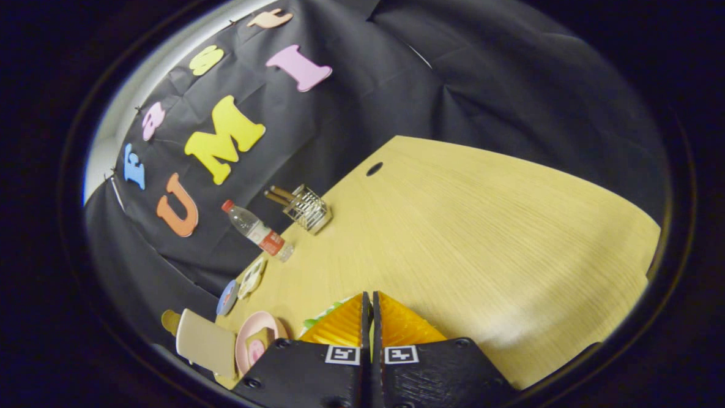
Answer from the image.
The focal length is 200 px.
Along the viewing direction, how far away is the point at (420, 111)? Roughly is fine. Relative to the camera, the point at (420, 111) sits at a depth of 73cm.
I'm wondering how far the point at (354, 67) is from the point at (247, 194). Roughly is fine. The Euclidean distance from the point at (247, 194) to the point at (354, 67) measures 79cm.
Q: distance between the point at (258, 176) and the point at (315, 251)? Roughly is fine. The segment joining the point at (258, 176) and the point at (315, 251) has a length of 56cm.
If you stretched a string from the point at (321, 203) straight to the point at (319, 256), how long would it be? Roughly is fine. A straight line from the point at (321, 203) to the point at (319, 256) would be 16cm long.
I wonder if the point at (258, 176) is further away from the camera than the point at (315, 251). Yes
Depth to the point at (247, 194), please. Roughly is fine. The depth at the point at (247, 194) is 78cm.
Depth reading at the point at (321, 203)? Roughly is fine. The point at (321, 203) sits 48cm from the camera.
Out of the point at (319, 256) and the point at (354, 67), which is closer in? Of the point at (319, 256) and the point at (354, 67), the one in front from the camera's view is the point at (319, 256).
